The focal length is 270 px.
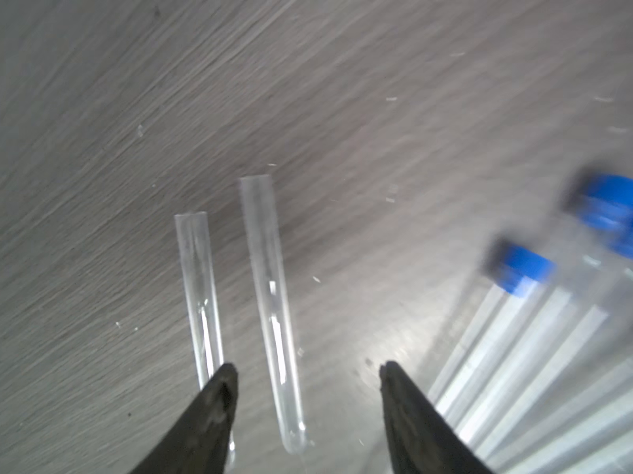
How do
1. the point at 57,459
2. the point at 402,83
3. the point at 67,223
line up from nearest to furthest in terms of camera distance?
the point at 402,83 → the point at 67,223 → the point at 57,459

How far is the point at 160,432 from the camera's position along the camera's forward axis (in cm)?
16.9

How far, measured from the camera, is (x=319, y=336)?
0.152 m

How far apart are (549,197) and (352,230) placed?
9.3 centimetres

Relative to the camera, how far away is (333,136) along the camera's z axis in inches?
5.29

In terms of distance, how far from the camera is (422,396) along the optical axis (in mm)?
79

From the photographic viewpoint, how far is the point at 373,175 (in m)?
0.136

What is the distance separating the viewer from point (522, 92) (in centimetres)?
12.6

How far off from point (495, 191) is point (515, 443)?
13.1cm

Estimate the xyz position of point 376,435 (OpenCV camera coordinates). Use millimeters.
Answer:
(34, 109, 160)

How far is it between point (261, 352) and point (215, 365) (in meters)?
0.031

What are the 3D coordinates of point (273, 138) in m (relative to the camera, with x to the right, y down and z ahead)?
(-0.023, -0.049, 0.136)

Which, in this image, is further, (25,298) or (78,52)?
(25,298)

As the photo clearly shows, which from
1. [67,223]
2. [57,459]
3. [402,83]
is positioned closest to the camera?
[402,83]

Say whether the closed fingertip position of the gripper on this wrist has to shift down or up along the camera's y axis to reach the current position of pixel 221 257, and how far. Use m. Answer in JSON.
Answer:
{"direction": "up", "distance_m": 0.038}

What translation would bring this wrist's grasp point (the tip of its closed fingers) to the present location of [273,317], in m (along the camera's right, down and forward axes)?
(-0.019, -0.005, 0.056)

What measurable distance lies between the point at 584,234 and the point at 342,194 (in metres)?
0.115

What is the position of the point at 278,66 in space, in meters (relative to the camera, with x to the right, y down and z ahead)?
(-0.019, -0.080, 0.131)

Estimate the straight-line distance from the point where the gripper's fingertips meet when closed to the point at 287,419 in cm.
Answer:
8.7

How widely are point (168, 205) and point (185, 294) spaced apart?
0.049m

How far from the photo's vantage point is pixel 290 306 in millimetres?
150

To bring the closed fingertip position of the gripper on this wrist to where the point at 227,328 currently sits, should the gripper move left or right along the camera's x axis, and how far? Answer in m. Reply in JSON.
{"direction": "left", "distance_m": 0.047}

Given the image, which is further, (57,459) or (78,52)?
(57,459)

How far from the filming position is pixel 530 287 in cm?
14.0

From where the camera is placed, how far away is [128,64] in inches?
5.27

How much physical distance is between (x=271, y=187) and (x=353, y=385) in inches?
4.55

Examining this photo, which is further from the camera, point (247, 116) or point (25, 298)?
point (25, 298)
